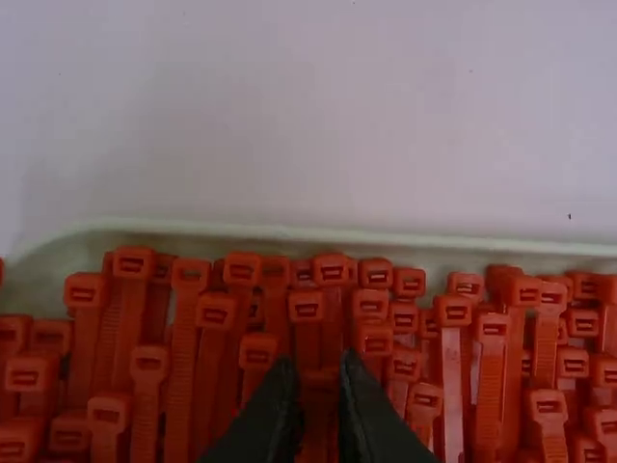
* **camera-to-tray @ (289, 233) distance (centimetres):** 10.2
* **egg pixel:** No egg visible.
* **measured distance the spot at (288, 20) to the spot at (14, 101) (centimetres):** 8.4
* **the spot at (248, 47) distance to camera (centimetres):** 11.7
